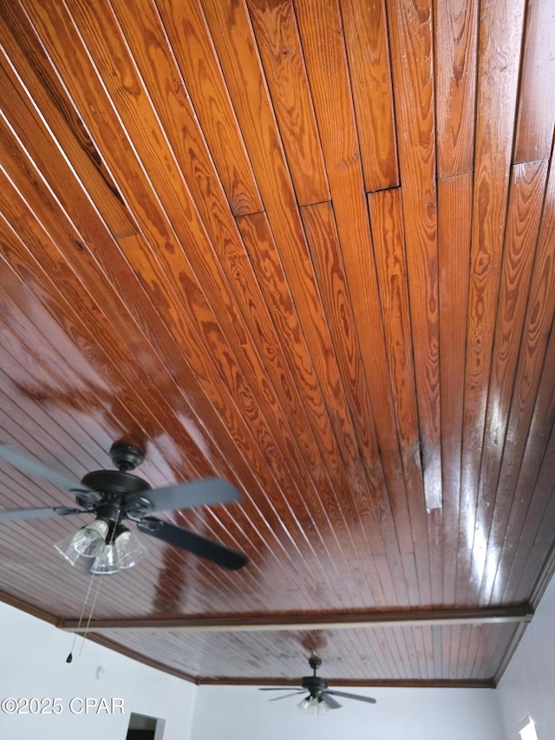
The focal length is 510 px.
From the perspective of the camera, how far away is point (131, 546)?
5.81 ft

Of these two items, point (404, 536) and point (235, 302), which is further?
point (404, 536)

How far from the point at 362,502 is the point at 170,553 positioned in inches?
49.8

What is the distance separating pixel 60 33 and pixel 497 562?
9.73 ft

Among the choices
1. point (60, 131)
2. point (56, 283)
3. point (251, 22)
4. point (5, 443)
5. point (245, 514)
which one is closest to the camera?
point (251, 22)

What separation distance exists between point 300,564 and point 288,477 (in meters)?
1.03

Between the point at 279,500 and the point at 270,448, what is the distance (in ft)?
1.45

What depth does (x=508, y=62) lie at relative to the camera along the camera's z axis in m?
0.88

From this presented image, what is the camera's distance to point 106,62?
0.91 meters

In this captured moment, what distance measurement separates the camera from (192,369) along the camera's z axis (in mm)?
1595

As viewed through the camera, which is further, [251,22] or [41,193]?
[41,193]

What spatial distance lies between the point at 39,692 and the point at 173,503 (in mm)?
3325

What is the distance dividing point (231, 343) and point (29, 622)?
3662mm

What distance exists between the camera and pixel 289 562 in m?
2.87

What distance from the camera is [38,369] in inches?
63.2

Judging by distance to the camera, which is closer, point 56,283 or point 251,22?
point 251,22

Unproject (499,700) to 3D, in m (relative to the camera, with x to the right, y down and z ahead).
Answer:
(2.30, 3.42, 5.27)

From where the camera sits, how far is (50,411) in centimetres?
181

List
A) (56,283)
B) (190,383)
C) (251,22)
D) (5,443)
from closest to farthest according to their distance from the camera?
(251,22) → (56,283) → (190,383) → (5,443)

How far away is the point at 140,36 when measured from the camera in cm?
88

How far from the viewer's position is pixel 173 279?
1.32 metres

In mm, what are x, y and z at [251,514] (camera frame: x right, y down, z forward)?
(-124, 681, 2391)

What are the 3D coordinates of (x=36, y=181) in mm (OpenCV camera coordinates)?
(-524, -409, 1106)
